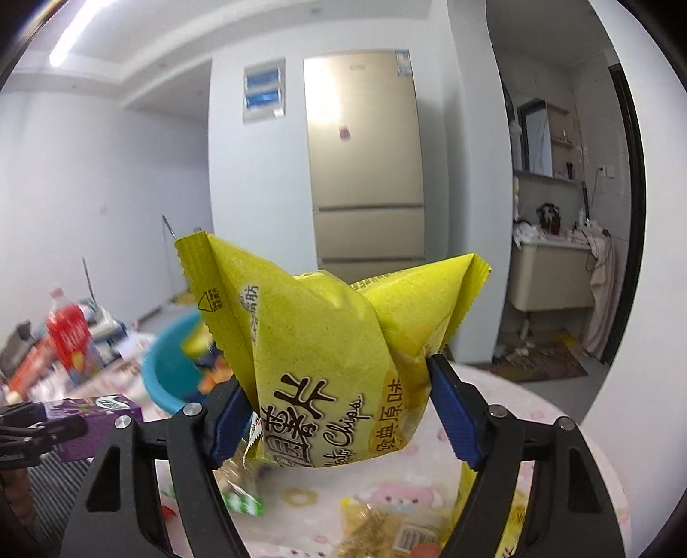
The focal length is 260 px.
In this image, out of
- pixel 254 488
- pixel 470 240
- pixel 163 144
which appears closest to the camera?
pixel 254 488

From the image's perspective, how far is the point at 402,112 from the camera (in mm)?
969

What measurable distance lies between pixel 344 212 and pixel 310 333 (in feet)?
3.736

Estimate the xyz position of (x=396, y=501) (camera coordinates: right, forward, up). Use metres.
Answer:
(0.053, 0.195, -0.215)

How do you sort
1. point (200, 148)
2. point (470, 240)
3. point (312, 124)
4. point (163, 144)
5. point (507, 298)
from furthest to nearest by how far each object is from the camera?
point (200, 148), point (163, 144), point (507, 298), point (470, 240), point (312, 124)

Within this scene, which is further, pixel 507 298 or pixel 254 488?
pixel 507 298

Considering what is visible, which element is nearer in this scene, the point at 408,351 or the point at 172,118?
the point at 408,351

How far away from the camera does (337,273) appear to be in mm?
1262

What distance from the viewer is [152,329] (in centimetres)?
211.0

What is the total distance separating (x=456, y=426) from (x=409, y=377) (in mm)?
27

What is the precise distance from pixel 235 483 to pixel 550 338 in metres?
2.237

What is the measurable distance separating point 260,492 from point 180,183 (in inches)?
137.76

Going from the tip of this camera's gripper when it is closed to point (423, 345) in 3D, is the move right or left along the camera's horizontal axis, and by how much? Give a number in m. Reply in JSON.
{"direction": "right", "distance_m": 0.029}

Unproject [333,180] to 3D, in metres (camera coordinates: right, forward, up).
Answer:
(-0.040, 1.122, 0.476)

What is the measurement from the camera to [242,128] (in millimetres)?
1532

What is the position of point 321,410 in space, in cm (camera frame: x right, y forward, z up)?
(-0.8, 8.5, -4.4)

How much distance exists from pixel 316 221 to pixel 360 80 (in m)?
0.725

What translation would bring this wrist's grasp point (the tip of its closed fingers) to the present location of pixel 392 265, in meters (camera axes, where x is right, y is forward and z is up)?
(0.230, 1.078, 0.131)

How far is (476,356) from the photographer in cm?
139.8

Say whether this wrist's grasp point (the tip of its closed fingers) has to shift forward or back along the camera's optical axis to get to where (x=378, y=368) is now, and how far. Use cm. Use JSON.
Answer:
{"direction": "back", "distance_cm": 4.5}

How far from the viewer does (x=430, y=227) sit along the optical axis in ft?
5.308

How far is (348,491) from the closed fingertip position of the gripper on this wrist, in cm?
19.4

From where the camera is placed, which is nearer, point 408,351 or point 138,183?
point 408,351

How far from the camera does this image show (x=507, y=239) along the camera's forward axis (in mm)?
1148

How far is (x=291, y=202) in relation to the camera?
167.8 centimetres

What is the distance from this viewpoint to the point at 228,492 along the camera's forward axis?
153 mm

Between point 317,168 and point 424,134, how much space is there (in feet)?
2.692
